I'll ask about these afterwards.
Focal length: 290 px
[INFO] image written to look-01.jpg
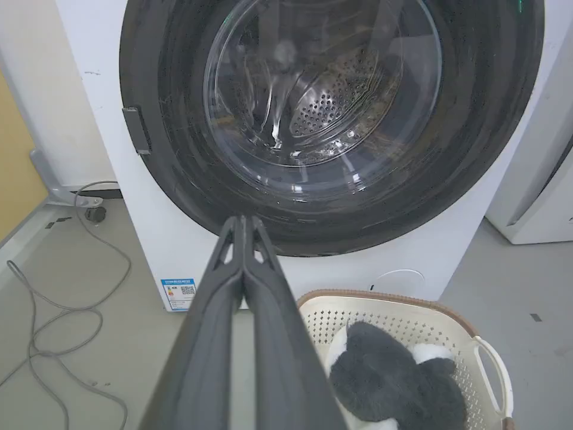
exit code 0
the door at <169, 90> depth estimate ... 13 inches
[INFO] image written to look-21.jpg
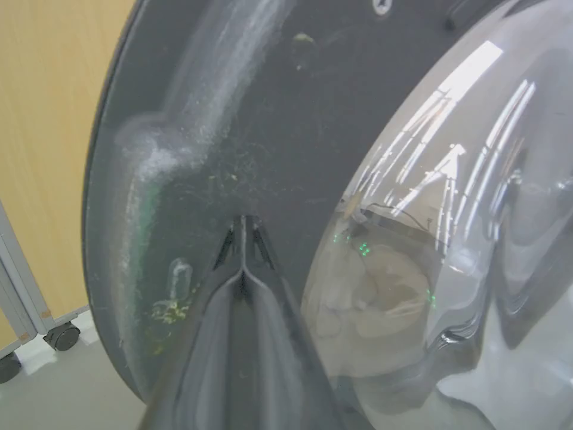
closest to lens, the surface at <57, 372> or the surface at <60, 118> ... the surface at <60, 118>
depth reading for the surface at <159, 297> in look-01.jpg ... 28 inches
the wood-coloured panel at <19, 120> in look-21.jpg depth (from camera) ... 18 inches
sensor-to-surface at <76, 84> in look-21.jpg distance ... 20 inches
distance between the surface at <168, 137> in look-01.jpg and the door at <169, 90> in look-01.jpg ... 2 inches
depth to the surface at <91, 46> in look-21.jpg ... 19 inches
